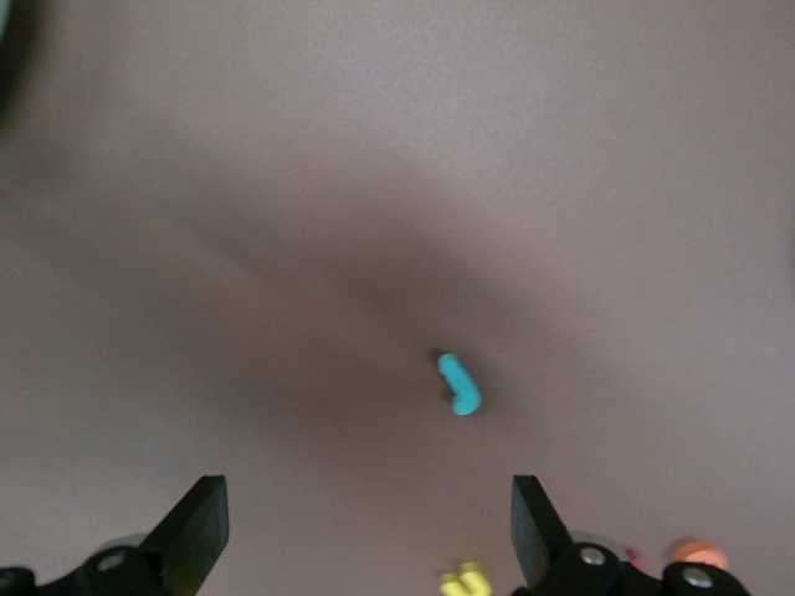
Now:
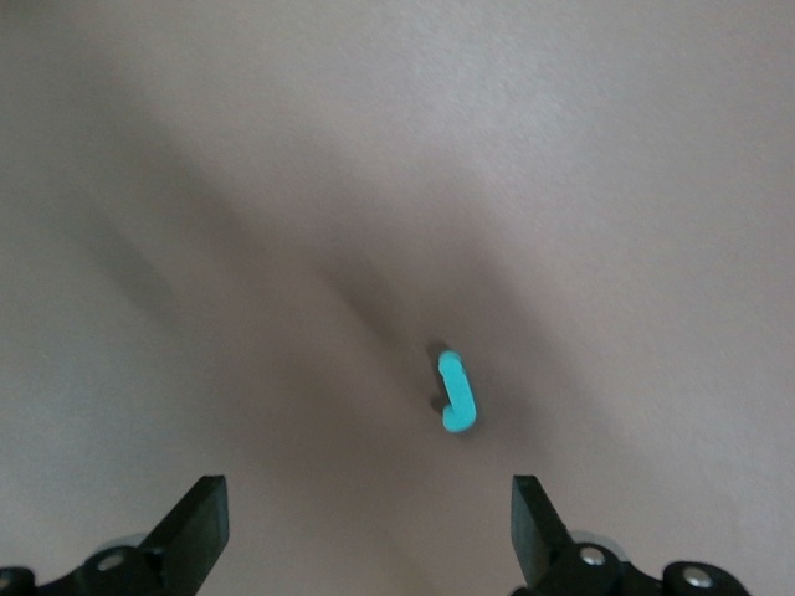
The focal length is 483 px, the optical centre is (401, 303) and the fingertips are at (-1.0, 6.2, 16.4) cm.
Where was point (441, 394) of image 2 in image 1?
[446, 388]
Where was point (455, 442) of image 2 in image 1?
[465, 422]
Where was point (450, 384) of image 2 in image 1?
[453, 379]
